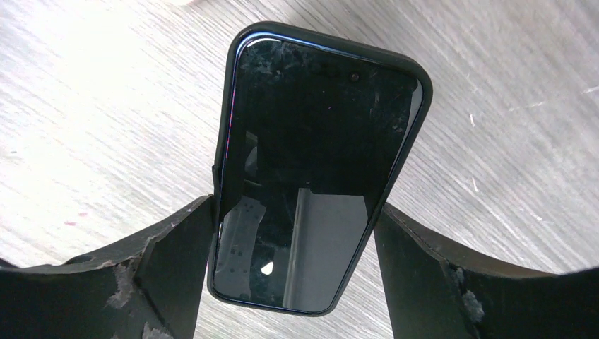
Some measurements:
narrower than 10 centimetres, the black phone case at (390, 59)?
Yes.

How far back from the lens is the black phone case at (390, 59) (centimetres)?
11

